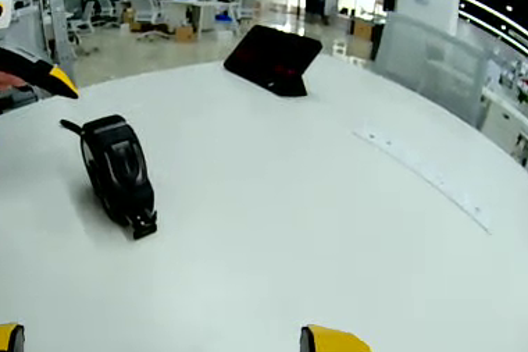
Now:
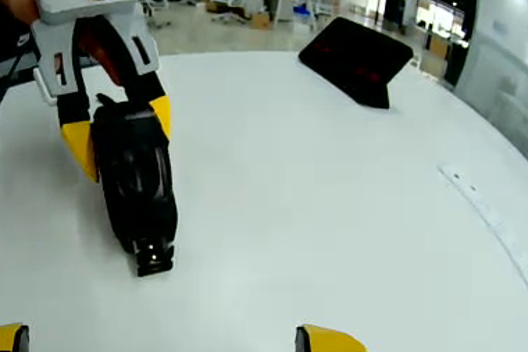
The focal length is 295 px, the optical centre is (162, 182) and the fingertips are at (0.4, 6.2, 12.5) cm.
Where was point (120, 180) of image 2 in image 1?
[113, 169]
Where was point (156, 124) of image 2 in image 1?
[130, 129]
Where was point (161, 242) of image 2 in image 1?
[146, 212]
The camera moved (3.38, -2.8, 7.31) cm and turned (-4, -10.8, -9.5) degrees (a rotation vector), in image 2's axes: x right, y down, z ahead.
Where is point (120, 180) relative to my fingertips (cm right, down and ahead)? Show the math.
Match in image 1: (113, 169)
Lens distortion: small
Without the rotation = (113, 169) rotated by (4, 10.8, 9.5) degrees = (173, 145)
Disparity in x = 173 − 120 = 53 px
Pixels from centre = 173 − 162 = 11 px
Depth = (focal length × move right − pixels from centre × move ahead) ÷ disparity = (295 × 3.38 − 11 × 7.31) ÷ 53 = (997.1 − 80.41) ÷ 53 = 916.69 ÷ 53 = 17.3 cm
Right of the camera = (x − centre x) × depth ÷ focal length = (120 − 162) × 17.3 ÷ 295 = -2.5 cm
Down from the camera = (y − centre y) × depth ÷ focal length = (180 − 182) × 17.3 ÷ 295 = -0.1 cm
From the fingertips = (right, down, depth) − fingertips = (-2.5, -0.1, 17.3) − (0.4, 6.2, 12.5) = (-2.9, -6.3, 4.8) cm
Is that point where the fingertips would close? no
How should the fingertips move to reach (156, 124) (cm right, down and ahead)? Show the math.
Match in image 1: (130, 129)
Lens distortion: small
Without the rotation = (130, 129) rotated by (4, 10.8, 9.5) degrees = (197, 107)
Disparity in x = 197 − 156 = 41 px
Pixels from centre = 197 − 162 = 35 px
Depth = (focal length × move right − pixels from centre × move ahead) ÷ disparity = (295 × 3.38 − 35 × 7.31) ÷ 41 = (997.1 − 255.85) ÷ 41 = 741.25 ÷ 41 = 18.1 cm
Right of the camera = (x − centre x) × depth ÷ focal length = (156 − 162) × 18.1 ÷ 295 = -0.4 cm
Down from the camera = (y − centre y) × depth ÷ focal length = (124 − 182) × 18.1 ÷ 295 = -3.6 cm
From the fingertips = (right, down, depth) − fingertips = (-0.4, -3.6, 18.1) − (0.4, 6.2, 12.5) = (-0.8, -9.8, 5.6) cm
Is that point where the fingertips would close? no
